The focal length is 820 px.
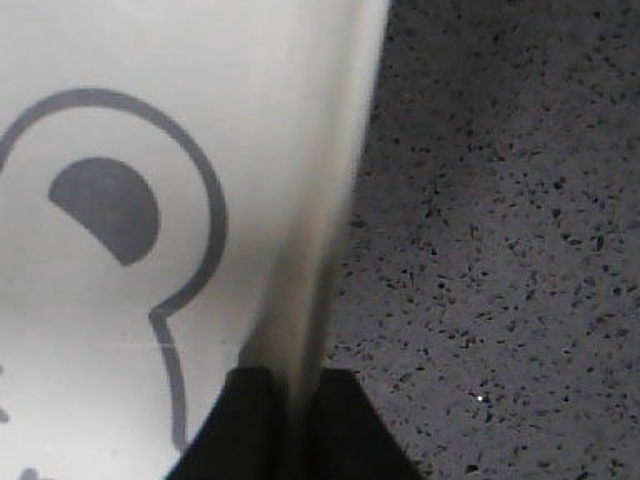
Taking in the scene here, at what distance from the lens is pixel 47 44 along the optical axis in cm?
12.3

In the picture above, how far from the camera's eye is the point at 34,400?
137 mm

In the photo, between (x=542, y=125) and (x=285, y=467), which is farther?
(x=542, y=125)

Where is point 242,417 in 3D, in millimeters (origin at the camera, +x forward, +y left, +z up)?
(99, 9, -21)

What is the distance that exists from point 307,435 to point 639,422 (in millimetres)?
180

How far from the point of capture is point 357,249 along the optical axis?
0.255m

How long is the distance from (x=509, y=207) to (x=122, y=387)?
15.4 centimetres

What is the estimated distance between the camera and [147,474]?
0.138 m

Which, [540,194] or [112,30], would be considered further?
[540,194]

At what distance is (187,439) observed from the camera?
0.136m

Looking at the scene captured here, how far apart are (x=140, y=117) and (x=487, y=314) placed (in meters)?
0.158

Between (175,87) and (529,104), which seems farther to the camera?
(529,104)

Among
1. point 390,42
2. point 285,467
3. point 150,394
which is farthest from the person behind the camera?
point 390,42

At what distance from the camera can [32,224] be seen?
12.9 centimetres

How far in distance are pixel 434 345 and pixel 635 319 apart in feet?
0.197

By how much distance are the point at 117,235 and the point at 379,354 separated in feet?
0.467

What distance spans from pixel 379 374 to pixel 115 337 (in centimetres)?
13.7

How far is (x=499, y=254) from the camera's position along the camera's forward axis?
255 mm

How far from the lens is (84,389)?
0.135 meters

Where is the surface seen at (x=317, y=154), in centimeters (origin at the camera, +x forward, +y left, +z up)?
(12.5, 0.0, 1.3)

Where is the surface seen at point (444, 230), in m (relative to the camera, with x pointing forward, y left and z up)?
(0.255, -0.038, 0.003)

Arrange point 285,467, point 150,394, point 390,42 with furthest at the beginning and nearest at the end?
point 390,42
point 150,394
point 285,467

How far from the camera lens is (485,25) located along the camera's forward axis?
254 mm
